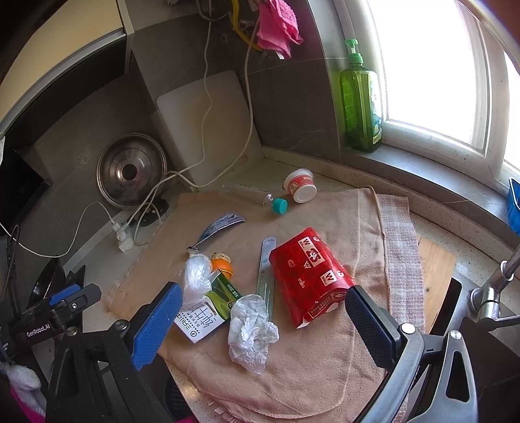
[INFO] the red snack box located at (313, 279) → the metal lid located at (132, 163) length (cm): 73
[INFO] the red snack box located at (313, 279) camera range (cm): 25
[INFO] the red snack box located at (313, 279) breadth (cm): 9
